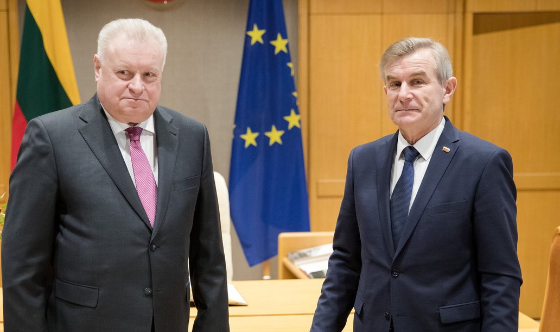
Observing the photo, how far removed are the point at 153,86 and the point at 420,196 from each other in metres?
0.80

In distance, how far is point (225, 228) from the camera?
3.58 metres

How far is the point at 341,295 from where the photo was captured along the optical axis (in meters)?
1.89

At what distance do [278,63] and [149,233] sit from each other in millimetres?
3244

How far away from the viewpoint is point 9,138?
4674 mm

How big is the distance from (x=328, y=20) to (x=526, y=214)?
92.7 inches

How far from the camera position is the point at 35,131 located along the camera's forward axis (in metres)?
1.69

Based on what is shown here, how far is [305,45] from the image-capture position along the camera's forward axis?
4.95 m

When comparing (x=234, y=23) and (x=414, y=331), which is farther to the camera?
(x=234, y=23)

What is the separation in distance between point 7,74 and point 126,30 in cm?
338

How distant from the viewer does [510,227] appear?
1638 mm

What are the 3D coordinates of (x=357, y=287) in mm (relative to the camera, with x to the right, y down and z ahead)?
(244, 382, 1942)

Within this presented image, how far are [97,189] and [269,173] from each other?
3232 mm

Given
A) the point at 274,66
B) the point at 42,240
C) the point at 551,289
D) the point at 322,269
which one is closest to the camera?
the point at 42,240

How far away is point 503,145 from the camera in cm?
528

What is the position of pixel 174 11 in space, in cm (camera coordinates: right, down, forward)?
(-87, -127, 505)

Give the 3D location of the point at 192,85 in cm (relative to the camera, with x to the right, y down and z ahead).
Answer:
(-73, -67, 513)

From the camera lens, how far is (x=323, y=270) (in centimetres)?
323

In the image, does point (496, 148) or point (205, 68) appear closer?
point (496, 148)

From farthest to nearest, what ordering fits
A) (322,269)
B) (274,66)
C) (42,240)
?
(274,66) → (322,269) → (42,240)

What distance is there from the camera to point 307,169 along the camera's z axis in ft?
16.6

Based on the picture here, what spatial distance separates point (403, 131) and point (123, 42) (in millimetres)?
833

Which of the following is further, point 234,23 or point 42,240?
point 234,23
